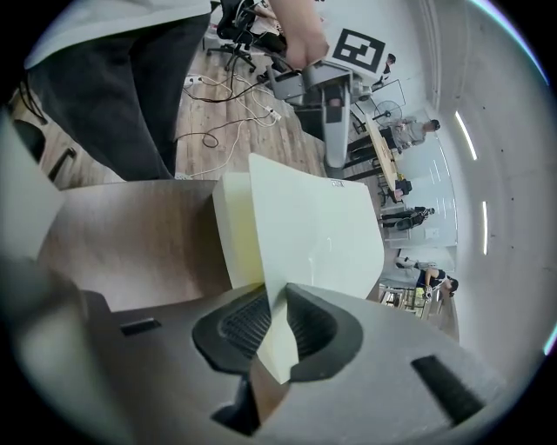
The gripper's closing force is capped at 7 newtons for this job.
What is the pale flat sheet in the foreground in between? The gripper's two dark fingertips
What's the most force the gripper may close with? 7 newtons
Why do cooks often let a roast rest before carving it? Resting helps the meat hold on to more of its juices when it is cut.
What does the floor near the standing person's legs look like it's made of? It looks like wood or wood-effect planks.
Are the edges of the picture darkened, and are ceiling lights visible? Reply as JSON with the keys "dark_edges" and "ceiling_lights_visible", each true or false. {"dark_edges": true, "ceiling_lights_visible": true}
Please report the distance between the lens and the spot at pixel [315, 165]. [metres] 1.550
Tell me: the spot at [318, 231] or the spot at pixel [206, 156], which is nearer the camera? spot at [318, 231]
